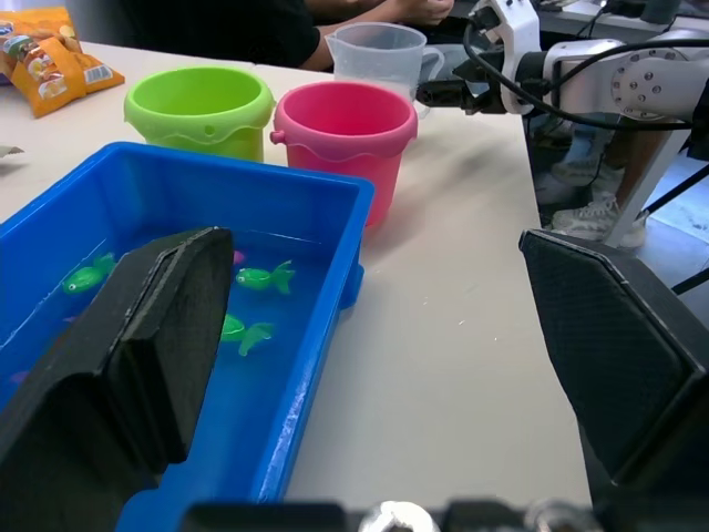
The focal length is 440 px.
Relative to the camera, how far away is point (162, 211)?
0.328m

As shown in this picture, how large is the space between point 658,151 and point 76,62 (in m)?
1.269

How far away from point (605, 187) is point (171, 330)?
157.6cm

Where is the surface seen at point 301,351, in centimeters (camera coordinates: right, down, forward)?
(-2.2, 3.8, 19.3)

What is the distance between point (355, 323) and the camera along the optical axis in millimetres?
293

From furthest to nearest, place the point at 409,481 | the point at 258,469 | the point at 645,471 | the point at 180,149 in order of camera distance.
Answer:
the point at 180,149
the point at 409,481
the point at 258,469
the point at 645,471

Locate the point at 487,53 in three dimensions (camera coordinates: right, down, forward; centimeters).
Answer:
(12.5, -19.5, 39.4)

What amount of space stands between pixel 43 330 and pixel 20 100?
0.424m

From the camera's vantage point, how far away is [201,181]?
0.998ft

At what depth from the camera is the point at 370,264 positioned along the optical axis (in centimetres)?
34.1

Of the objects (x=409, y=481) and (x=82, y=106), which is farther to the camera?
(x=82, y=106)

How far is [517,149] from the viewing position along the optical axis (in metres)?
0.489

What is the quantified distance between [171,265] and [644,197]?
1407mm

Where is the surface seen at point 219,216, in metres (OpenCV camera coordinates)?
(-0.097, -0.036, 0.318)

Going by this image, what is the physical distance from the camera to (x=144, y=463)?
0.064m

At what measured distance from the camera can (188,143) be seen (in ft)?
1.042

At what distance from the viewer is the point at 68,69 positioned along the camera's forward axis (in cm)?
51.3

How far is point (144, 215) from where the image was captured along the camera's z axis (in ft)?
1.089

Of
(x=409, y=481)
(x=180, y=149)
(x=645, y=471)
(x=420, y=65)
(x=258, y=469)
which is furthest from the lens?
(x=420, y=65)

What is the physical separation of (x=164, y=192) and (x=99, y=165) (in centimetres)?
4.5

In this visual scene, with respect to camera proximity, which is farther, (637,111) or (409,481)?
(637,111)

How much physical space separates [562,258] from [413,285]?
0.246m

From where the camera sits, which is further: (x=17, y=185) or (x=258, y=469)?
(x=17, y=185)
